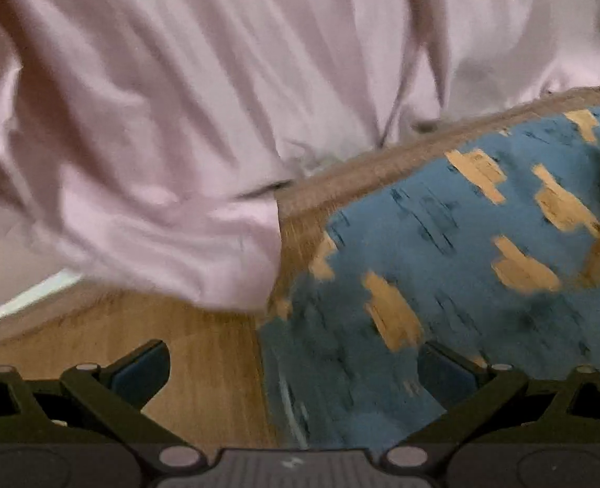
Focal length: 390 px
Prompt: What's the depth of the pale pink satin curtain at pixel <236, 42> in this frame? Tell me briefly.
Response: Around 313 mm.

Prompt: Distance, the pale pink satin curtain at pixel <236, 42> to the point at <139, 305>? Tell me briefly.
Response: Around 301 mm.

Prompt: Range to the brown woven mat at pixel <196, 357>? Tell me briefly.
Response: 354 mm.

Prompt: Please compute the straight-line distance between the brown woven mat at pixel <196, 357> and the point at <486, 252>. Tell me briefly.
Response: I'd say 294 mm.

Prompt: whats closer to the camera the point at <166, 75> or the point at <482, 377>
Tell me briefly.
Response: Going with the point at <482, 377>.

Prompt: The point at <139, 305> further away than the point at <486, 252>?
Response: yes

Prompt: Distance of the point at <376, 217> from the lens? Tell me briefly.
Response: 386 mm or so.

